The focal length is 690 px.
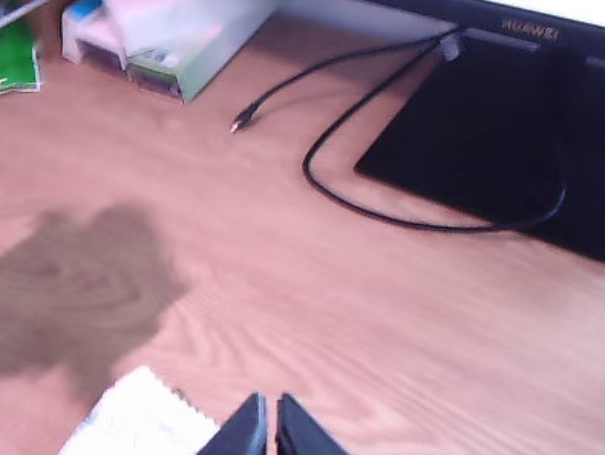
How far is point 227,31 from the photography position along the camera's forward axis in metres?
0.587

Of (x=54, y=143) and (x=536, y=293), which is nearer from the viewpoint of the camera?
(x=536, y=293)

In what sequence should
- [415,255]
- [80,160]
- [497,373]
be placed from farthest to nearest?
1. [80,160]
2. [415,255]
3. [497,373]

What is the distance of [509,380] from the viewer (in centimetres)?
37.5

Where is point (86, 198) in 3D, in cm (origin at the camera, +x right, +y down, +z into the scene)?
(-15.8, -2.1, 50.2)

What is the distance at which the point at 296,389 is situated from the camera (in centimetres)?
37.9

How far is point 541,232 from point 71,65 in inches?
16.82

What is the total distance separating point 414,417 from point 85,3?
453 mm

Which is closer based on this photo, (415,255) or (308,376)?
(308,376)

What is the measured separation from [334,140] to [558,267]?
0.607 feet

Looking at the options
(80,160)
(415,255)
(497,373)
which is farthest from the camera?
(80,160)

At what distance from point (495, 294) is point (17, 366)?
0.944ft

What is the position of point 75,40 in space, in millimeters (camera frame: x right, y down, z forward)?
(-198, -163, 608)

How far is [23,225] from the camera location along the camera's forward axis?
0.487 m

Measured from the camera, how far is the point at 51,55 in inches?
25.09

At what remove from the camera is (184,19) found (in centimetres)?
56.9

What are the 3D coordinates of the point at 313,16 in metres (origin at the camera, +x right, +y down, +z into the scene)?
(0.009, -0.190, 0.641)

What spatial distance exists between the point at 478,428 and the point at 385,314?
0.085 meters

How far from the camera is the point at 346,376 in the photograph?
0.383m

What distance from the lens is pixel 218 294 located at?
430 mm

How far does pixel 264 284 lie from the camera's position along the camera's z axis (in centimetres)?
43.3

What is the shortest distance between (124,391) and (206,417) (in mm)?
49
